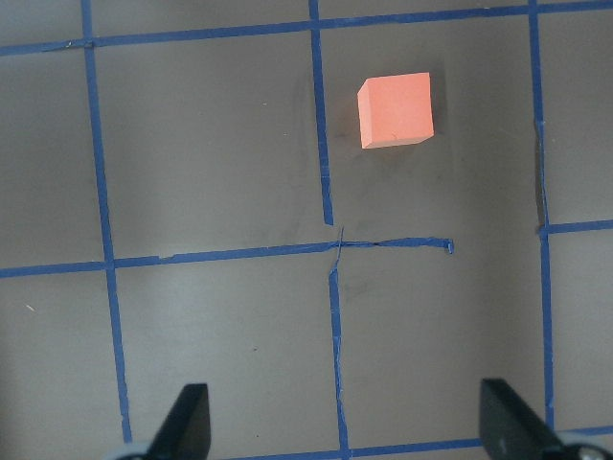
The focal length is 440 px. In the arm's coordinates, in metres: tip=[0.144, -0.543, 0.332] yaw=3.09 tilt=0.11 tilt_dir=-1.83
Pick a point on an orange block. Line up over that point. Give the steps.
Orange block: at (396, 110)
Going straight down, the gripper lands at: (316, 283)
Gap right in the image ≈ 0.079 m
Gap up in the image ≈ 0.171 m
Image right, in the arm's axes = (cos(yaw), sin(yaw)) = (cos(3.09), sin(3.09)) = (-0.999, 0.052)
Image up, in the arm's axes = (-sin(yaw), cos(yaw)) = (-0.052, -0.999)
Move = gap right × image right + gap up × image up = 0.079 × (-0.999, 0.052) + 0.171 × (-0.052, -0.999) = (-0.088, -0.167) m
Target = tip + move = (0.144, -0.543) + (-0.088, -0.167) = (0.056, -0.710) m
Length of the move = √((-0.088)² + (-0.167)²) = 0.189 m
Lined up before the move (within 0.02 m)? 0.189 ≥ 0.02, so no
